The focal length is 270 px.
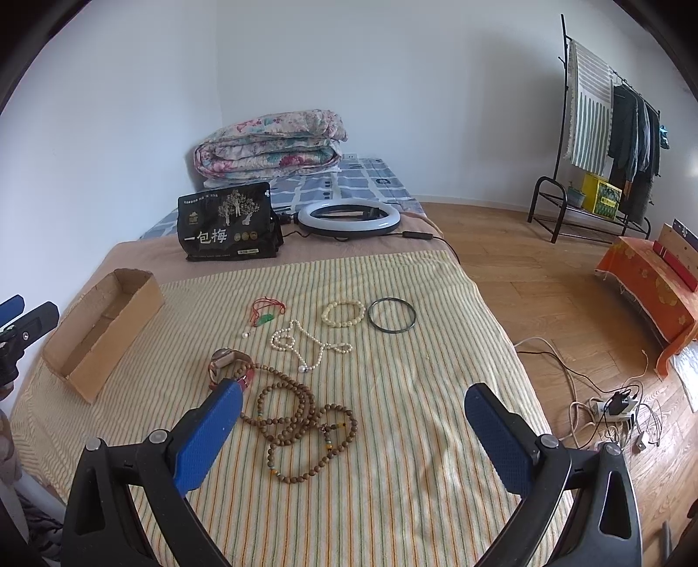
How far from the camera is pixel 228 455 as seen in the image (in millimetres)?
226

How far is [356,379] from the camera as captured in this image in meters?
0.304

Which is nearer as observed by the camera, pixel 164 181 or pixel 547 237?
pixel 164 181

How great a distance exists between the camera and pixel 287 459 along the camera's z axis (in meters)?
0.228

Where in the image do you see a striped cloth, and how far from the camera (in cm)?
[393,436], 24.8 cm

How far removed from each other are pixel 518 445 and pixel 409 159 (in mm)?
1838

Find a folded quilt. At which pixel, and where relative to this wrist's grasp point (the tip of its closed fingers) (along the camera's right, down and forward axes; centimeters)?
(271, 146), offset (-37.4, -76.8, 93.5)

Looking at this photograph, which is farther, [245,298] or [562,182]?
[562,182]

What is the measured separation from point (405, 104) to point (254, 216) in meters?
1.458

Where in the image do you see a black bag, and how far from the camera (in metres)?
[227,229], 0.505 metres

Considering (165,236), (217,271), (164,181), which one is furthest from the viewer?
(164,181)

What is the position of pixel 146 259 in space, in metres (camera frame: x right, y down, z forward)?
(-0.554, -0.119, 0.567)

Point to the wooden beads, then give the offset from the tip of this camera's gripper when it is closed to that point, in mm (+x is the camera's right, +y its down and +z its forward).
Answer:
(301, 419), offset (-52, 84, 128)

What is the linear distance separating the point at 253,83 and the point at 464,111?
136.7cm

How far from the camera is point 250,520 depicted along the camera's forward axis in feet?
0.571

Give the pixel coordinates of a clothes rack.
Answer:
(611,144)

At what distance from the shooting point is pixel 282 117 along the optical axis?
99.0 centimetres

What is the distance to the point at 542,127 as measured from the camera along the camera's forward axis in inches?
50.86

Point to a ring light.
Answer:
[349, 218]

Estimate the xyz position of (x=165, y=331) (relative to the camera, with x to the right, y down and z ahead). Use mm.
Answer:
(-302, 46, 360)

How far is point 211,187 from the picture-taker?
1138mm

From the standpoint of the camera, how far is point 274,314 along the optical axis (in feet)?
1.290

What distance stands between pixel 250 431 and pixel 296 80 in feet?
5.833
